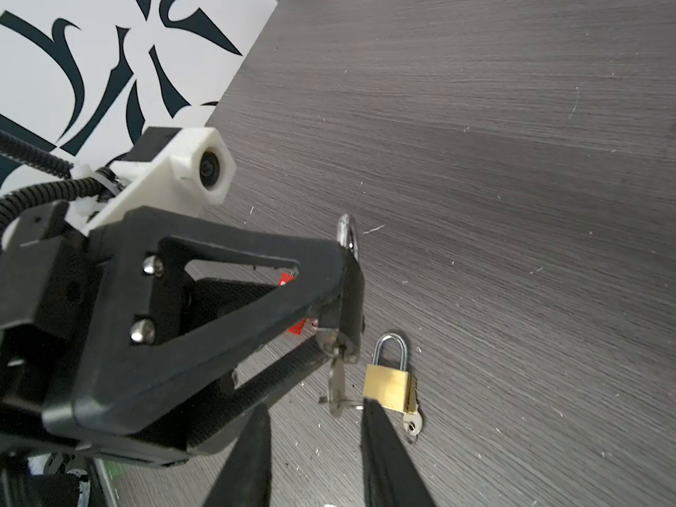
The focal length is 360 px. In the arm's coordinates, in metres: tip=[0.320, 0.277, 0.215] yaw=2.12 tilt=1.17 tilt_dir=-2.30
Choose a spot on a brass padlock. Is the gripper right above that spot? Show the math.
Brass padlock: at (389, 386)
Where the gripper would land: (492, 455)
Error right in the picture ≈ -0.061 m
Error up in the picture ≈ 0.043 m
Picture right, in the arm's axes = (cos(yaw), sin(yaw)) = (cos(2.12), sin(2.12)) = (-0.522, 0.853)
Picture up, in the arm's axes = (-sin(yaw), cos(yaw)) = (-0.853, -0.522)
Move = error right × picture right + error up × picture up = -0.061 × (-0.522, 0.853) + 0.043 × (-0.853, -0.522) = (-0.005, -0.074) m
Target = tip + move = (0.320, 0.277) + (-0.005, -0.074) = (0.315, 0.203) m
Distance to move = √((-0.005)² + (-0.074)²) = 0.074 m
Lined up (within 0.02 m)? 0.074 ≥ 0.02, so no
